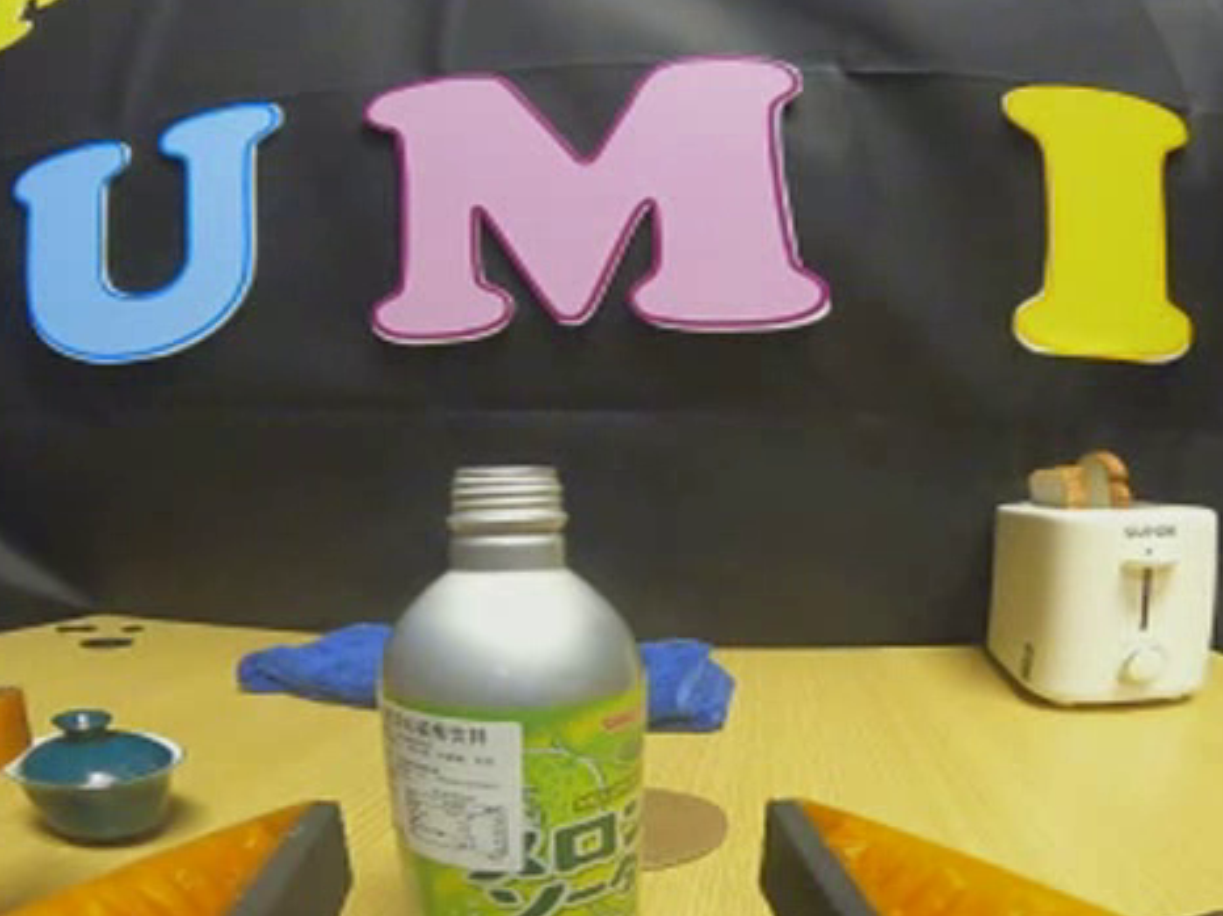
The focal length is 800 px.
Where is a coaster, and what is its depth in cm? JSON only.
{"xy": [686, 822], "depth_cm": 34.9}
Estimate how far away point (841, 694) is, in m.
0.531
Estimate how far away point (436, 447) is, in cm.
64.3
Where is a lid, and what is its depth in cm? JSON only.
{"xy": [90, 757], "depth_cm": 30.4}
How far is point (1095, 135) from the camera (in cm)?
45.2
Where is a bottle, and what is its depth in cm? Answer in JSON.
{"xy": [510, 678], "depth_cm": 17.7}
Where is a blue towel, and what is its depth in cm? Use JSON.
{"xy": [324, 670], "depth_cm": 54.2}
